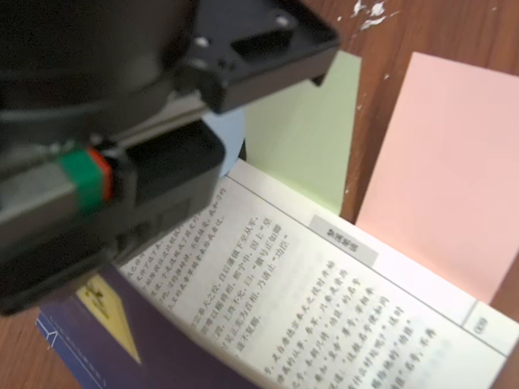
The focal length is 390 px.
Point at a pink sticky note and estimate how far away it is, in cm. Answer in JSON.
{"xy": [484, 132], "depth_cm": 14.5}
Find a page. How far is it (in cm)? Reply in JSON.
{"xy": [307, 299], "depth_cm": 15.8}
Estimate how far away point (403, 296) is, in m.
0.14
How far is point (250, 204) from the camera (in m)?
0.18
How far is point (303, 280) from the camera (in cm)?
16.1
